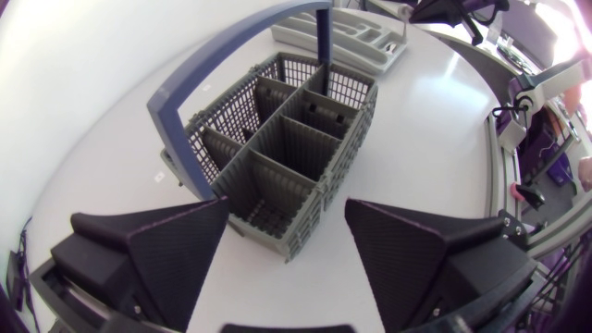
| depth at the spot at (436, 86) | 42 centimeters. |
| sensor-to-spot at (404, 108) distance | 37 centimeters. |
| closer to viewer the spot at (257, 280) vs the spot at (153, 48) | The spot at (257, 280). |
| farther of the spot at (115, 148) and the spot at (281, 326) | The spot at (115, 148). |
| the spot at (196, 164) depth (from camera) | 13 centimeters. |
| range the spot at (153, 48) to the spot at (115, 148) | 34 centimeters. |
